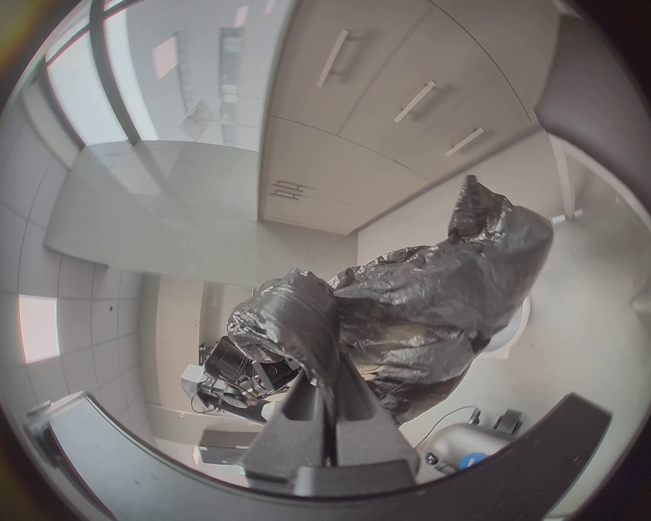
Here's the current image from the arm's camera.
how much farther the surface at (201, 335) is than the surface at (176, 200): 110.7 centimeters
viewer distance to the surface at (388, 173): 62.9 centimeters
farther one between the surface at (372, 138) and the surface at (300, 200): the surface at (300, 200)
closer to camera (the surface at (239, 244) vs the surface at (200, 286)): the surface at (239, 244)
